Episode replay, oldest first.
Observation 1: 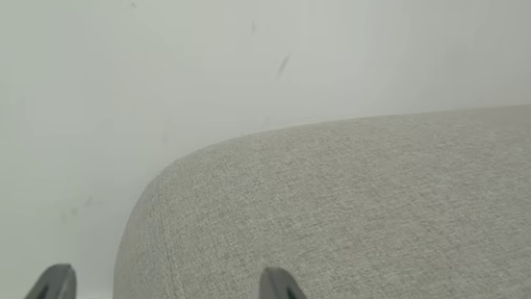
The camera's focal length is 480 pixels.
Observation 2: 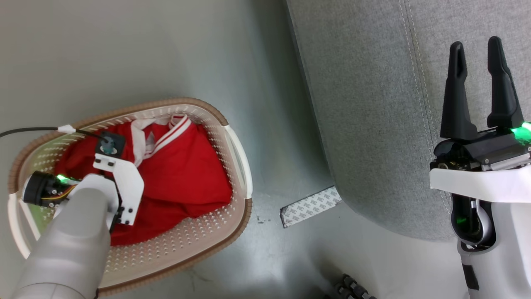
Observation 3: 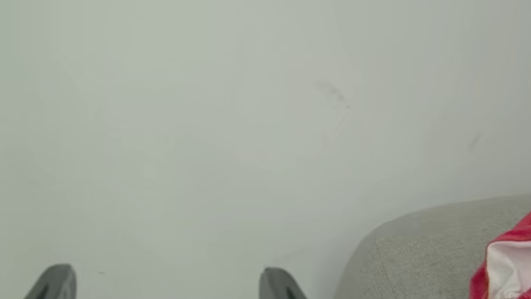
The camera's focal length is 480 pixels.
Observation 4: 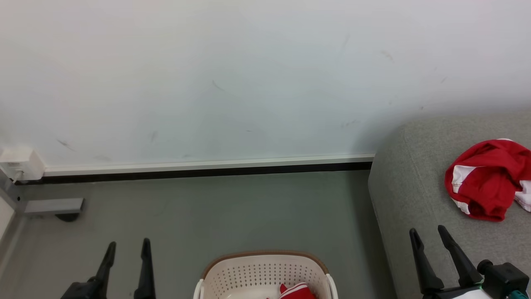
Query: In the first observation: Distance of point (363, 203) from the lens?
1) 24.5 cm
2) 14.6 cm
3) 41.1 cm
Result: 1)
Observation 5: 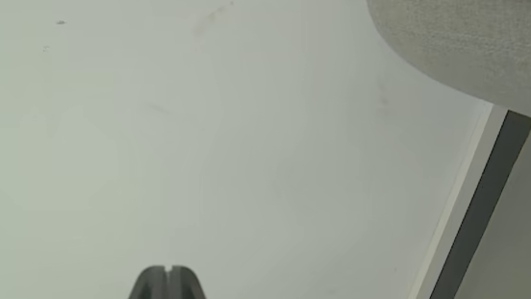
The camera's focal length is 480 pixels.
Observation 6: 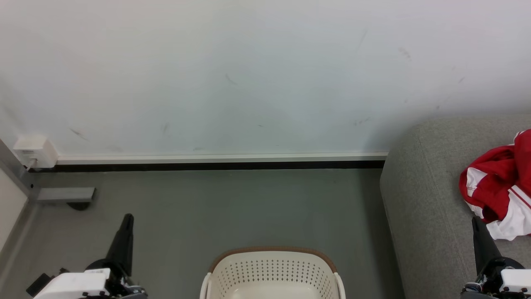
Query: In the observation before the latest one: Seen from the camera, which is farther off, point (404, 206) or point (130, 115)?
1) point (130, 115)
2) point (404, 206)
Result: 2)
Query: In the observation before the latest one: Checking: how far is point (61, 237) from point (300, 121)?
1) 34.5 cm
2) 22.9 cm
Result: 1)
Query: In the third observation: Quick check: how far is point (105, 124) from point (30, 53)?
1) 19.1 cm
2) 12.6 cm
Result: 2)
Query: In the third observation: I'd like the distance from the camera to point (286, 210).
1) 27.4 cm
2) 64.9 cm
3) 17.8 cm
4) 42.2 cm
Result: 2)
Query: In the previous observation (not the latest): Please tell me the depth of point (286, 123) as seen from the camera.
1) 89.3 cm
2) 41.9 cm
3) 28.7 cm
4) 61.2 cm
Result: 4)
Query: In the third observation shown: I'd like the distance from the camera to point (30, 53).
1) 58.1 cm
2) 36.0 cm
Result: 1)
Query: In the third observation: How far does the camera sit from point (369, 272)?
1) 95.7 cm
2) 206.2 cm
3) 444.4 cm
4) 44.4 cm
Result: 4)
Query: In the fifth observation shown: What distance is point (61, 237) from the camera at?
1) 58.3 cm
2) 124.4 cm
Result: 1)
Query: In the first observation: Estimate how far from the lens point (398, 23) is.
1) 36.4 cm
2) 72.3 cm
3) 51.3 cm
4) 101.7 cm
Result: 3)
